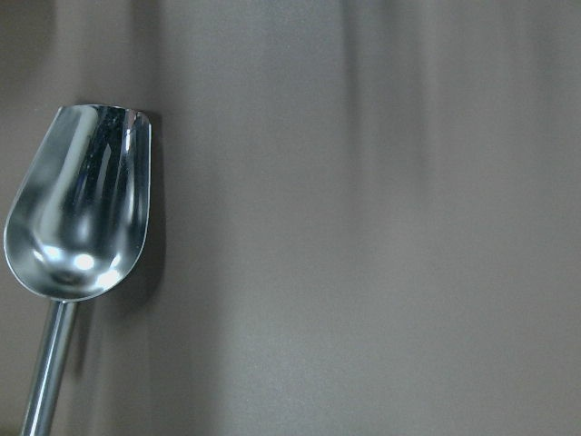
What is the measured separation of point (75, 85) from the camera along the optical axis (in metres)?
0.326

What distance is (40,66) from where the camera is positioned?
12.82 inches

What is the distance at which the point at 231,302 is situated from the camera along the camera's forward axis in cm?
32.8

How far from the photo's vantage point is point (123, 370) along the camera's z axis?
0.330m

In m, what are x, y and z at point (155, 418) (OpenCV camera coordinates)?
(-0.107, 0.159, 0.331)

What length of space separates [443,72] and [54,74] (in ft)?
0.988

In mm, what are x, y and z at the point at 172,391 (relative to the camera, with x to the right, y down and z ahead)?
(-94, 137, 330)

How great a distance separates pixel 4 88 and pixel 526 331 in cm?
45.0

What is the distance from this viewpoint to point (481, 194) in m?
0.324

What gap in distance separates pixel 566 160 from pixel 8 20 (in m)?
0.447

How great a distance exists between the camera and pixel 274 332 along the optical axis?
0.328 metres

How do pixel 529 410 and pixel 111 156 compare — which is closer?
pixel 111 156

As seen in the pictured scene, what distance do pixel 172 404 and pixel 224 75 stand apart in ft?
0.854

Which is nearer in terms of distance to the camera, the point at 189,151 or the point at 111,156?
the point at 111,156

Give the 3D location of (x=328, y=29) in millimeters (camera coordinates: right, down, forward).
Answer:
(28, -144, 322)

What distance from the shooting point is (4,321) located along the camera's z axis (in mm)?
331

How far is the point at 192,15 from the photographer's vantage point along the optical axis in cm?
32.3

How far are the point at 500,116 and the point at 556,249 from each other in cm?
11.1

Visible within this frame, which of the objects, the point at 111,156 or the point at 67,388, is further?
the point at 67,388

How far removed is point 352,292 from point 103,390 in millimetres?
211

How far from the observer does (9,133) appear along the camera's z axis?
32.8 centimetres
